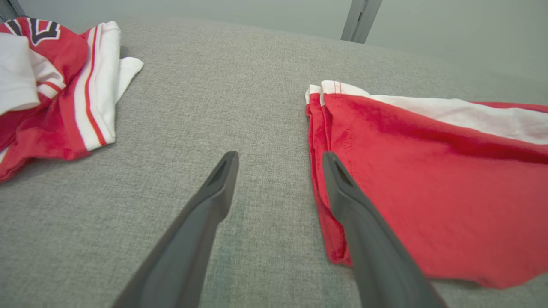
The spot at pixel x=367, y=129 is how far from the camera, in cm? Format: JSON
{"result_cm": 16.7}
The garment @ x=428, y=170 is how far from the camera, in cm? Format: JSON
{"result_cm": 15.3}
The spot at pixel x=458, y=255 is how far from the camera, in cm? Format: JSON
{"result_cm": 11.9}
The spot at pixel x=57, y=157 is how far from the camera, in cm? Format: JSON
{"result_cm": 12.7}
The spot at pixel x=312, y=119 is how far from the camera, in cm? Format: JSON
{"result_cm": 16.9}
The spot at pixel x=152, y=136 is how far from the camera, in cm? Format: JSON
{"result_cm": 15.4}
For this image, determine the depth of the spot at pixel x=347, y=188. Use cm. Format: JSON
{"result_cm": 8.0}
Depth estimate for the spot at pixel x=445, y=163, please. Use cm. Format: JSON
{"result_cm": 15.8}
